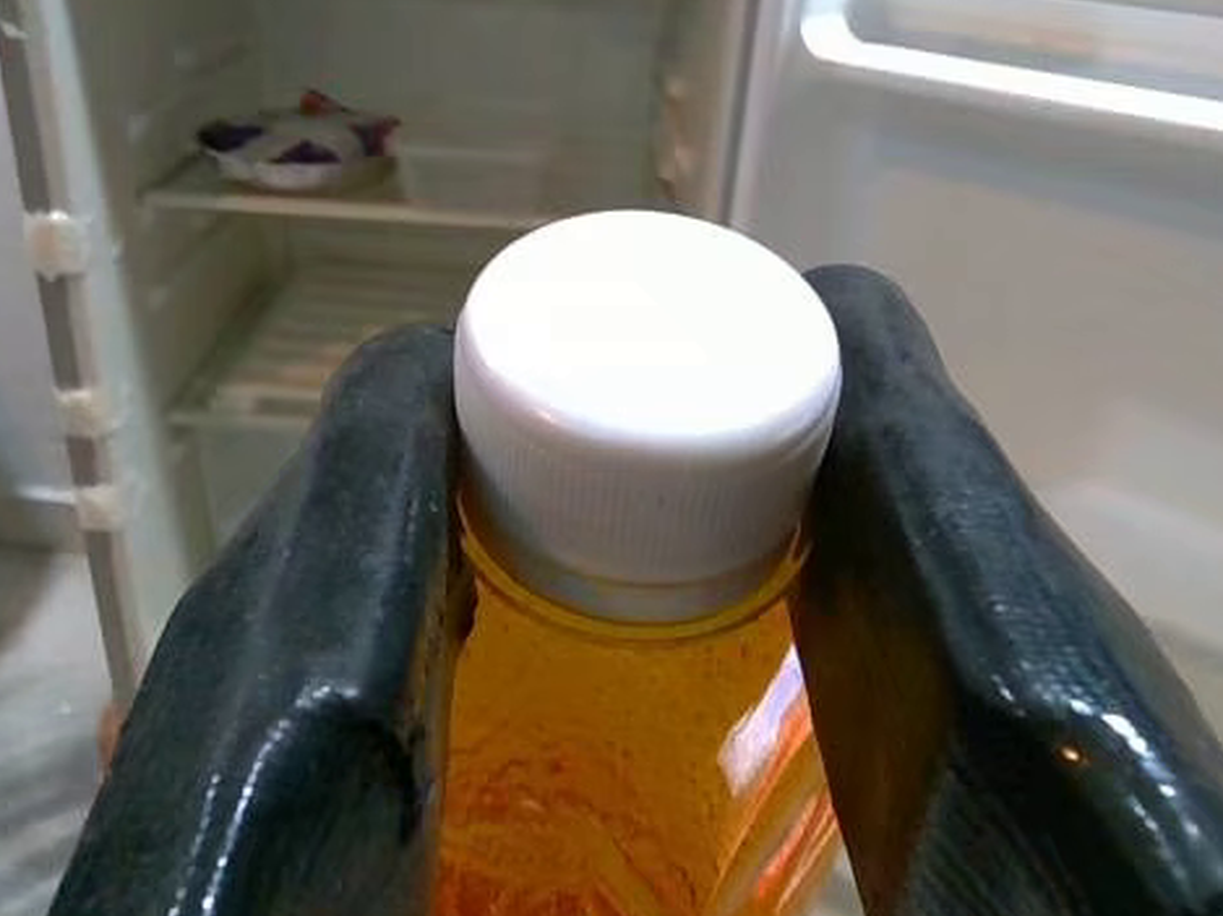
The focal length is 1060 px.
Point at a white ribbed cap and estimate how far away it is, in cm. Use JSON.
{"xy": [645, 361], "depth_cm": 7.4}
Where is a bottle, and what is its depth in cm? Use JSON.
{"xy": [634, 794], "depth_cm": 9.2}
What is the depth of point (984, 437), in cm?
7.2
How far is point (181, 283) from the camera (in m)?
0.822
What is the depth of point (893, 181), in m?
0.477
